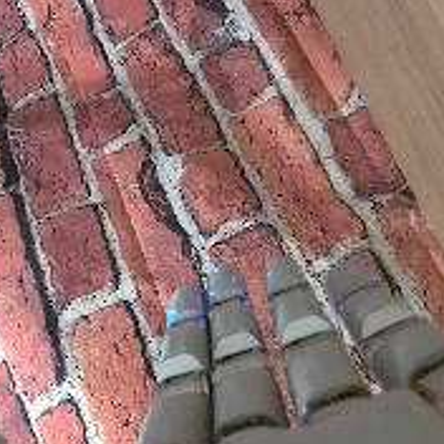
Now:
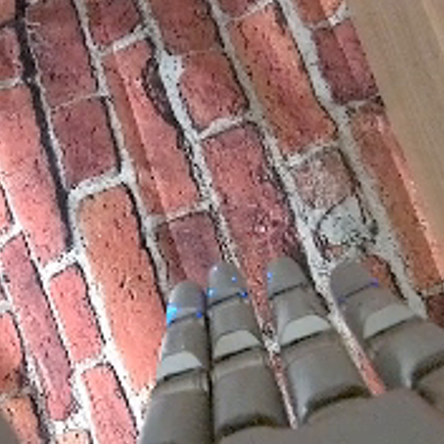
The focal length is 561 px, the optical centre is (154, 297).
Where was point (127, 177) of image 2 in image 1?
[127, 293]
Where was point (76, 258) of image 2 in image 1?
[71, 392]
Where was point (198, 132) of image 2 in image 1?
[205, 238]
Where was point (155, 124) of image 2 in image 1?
[156, 232]
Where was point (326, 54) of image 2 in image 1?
[342, 145]
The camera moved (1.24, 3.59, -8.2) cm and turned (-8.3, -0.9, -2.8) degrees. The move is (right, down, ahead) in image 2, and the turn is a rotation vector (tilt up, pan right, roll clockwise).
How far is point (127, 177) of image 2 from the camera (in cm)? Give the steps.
In image 1: (127, 293)
Lens distortion: small, but non-square pixels can throw off triangulation
Depth by eye ≈ 55.4 cm
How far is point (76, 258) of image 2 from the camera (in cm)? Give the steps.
In image 1: (71, 392)
Lens distortion: small, but non-square pixels can throw off triangulation
Depth by eye ≈ 54.5 cm
